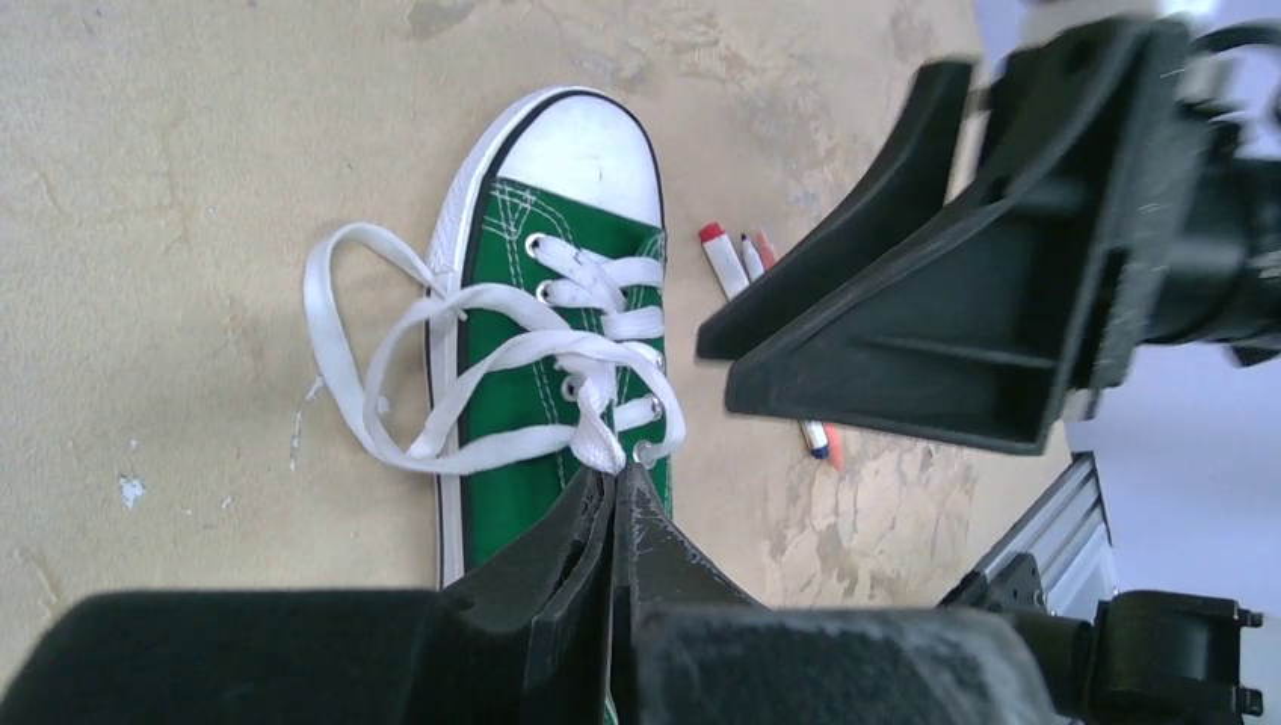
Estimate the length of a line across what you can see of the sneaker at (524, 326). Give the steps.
True span ≈ 11.8 cm
Edges: (334, 393), (662, 278)
Apparent span = √((662 - 334)² + (393 - 278)²) = 348 px
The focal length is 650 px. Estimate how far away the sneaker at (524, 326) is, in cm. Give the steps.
Depth = focal length × true span / apparent span = 650 × 11.8 / 348 = 22.0 cm
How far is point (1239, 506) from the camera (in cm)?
56.9
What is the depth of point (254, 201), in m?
0.20
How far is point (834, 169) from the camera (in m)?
0.42
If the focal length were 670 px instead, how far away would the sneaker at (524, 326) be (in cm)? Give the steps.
Depth = focal length × true span / apparent span = 670 × 11.8 / 348 = 22.7 cm
